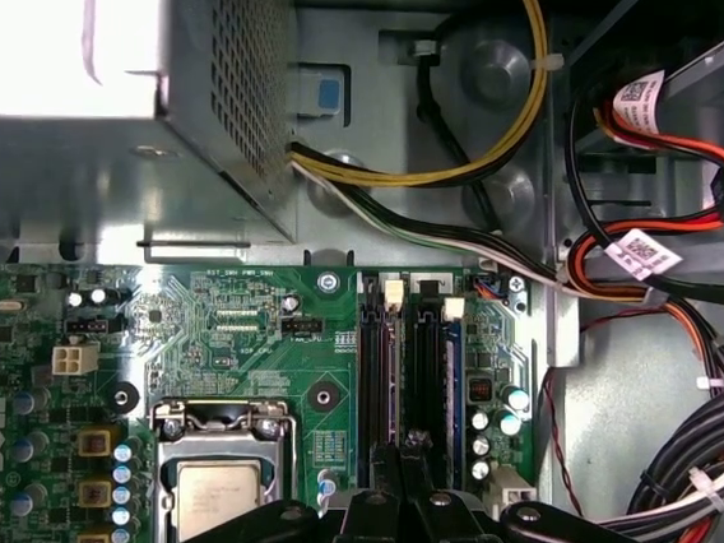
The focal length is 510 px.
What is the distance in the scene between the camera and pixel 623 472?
0.210 m

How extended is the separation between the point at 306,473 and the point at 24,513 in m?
0.103

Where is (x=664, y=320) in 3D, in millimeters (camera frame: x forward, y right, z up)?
(214, 130, -21)

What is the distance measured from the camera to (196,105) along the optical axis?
6.4 cm

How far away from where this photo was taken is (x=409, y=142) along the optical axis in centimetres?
20.8

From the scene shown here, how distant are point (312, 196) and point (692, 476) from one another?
158 millimetres

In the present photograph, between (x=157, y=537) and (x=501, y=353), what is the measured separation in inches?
5.67

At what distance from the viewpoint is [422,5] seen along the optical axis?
20.6cm

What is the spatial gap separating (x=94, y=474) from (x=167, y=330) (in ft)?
0.190

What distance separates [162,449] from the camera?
0.603 ft

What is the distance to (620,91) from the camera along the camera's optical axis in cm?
14.7

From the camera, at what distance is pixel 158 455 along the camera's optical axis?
0.183 m

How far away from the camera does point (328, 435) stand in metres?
0.192

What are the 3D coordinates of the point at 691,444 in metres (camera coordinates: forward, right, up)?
(0.148, 0.098, -0.051)

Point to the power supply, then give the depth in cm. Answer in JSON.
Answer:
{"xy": [114, 82], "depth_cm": 5.2}

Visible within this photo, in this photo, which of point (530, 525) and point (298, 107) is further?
point (298, 107)

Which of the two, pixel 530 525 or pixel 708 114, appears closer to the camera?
pixel 530 525

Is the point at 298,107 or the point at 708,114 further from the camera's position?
the point at 298,107
